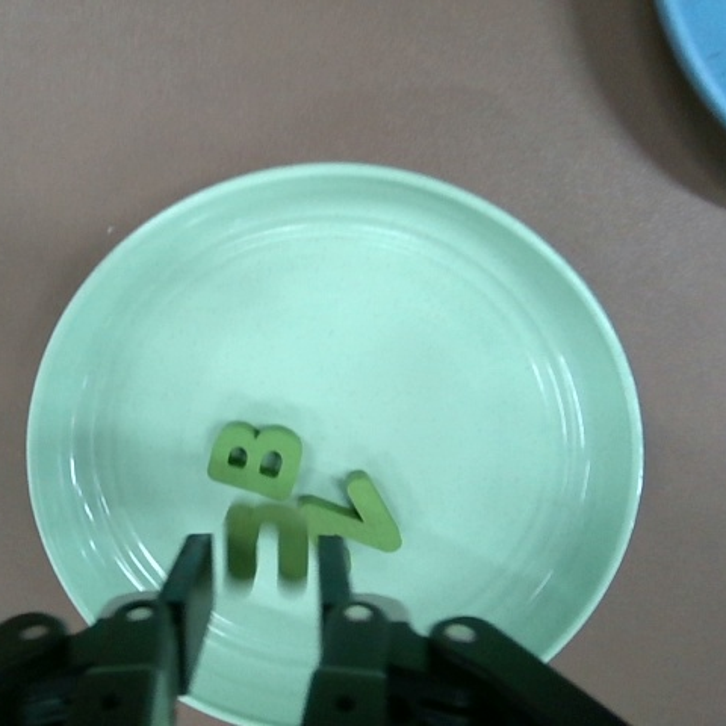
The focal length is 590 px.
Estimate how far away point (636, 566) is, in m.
0.219
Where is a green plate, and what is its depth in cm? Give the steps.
Position in the image: (416, 333)
Endpoints: (34, 511), (625, 358)
Size in pixels = √((625 - 34)² + (511 - 358)²) = 610 px
Physical size ≈ 19.4 cm
Depth = focal length · physical size / size in pixels = 590 · 19.4 / 610 = 18.8 cm
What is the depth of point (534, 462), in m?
0.204
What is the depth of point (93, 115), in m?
0.192
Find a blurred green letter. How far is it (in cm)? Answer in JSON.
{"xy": [268, 518], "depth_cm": 19.5}
